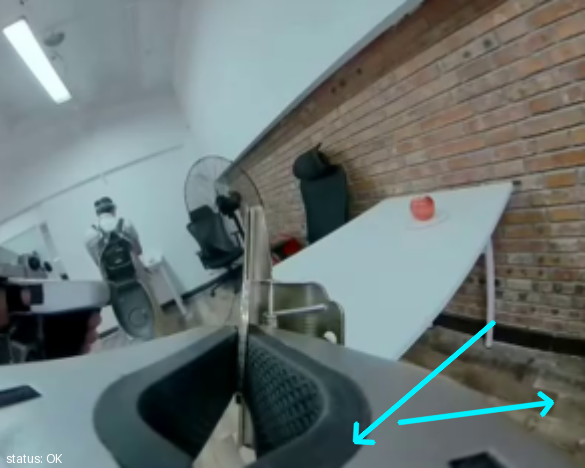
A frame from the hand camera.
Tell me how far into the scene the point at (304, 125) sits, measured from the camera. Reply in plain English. Seen from the camera, the point at (304, 125) lies at a depth of 4.6 feet.
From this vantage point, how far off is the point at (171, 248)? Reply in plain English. The point at (171, 248) sits 9.5 feet from the camera.
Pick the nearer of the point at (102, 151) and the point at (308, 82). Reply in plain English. In the depth comparison of the point at (102, 151) and the point at (308, 82), the closer one is the point at (308, 82).
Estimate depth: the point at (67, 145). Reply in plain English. From where the picture was taken, the point at (67, 145) is about 6.8 feet away.
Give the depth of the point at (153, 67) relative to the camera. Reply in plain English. The point at (153, 67) is at a depth of 7.2 feet.
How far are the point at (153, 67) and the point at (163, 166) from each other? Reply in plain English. The point at (153, 67) and the point at (163, 166) are 4.8 feet apart.
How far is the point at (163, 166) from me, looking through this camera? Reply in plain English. The point at (163, 166) sits 9.3 feet from the camera.
